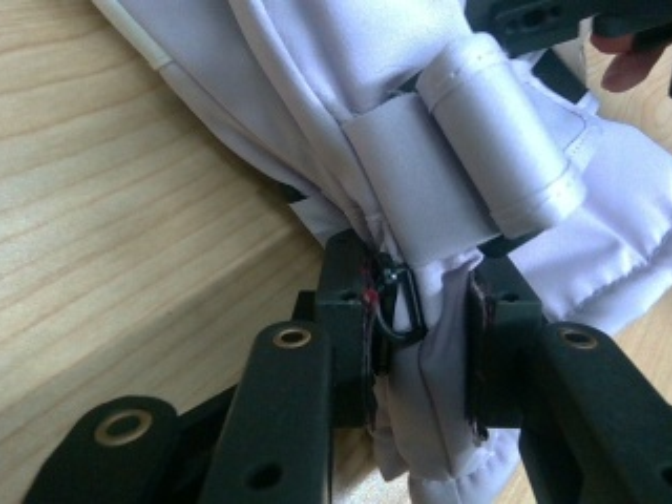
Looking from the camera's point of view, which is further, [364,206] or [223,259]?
[223,259]

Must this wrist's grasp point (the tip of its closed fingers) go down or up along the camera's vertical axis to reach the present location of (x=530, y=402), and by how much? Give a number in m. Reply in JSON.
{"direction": "down", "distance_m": 0.018}

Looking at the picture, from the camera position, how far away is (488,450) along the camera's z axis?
0.090 meters

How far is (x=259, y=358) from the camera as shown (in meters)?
0.067

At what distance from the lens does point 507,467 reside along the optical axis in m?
0.093

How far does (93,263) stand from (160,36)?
5.3cm

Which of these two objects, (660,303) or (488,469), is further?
(660,303)

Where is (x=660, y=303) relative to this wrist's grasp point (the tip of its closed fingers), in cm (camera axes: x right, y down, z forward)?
(12.3, 1.5, 7.4)

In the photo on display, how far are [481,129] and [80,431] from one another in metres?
0.067

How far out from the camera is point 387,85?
77 mm

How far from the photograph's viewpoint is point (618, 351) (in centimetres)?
6.6

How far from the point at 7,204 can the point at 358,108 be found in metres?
0.071

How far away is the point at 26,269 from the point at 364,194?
66mm

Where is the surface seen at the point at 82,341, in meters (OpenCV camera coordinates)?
(-0.049, 0.017, 0.091)

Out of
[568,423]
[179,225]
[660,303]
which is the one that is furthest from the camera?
[660,303]

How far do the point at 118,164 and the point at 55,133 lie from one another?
1.4 centimetres

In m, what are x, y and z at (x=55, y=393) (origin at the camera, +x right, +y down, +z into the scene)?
(-0.051, 0.026, 0.086)

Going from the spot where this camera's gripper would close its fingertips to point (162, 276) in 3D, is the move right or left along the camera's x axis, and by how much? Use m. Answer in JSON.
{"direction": "left", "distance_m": 0.055}

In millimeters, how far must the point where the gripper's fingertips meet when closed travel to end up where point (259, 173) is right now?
47

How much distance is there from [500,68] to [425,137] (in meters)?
0.015

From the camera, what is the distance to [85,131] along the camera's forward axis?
105mm

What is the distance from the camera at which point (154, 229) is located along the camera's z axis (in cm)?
10.4

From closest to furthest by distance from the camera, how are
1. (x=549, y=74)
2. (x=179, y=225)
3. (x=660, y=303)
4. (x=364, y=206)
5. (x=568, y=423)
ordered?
(x=568, y=423) → (x=364, y=206) → (x=179, y=225) → (x=549, y=74) → (x=660, y=303)

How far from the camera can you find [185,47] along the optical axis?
91mm

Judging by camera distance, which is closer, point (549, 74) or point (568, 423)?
point (568, 423)

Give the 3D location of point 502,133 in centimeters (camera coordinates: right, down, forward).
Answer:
(2.5, -1.8, 6.6)

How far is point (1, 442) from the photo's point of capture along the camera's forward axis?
81mm
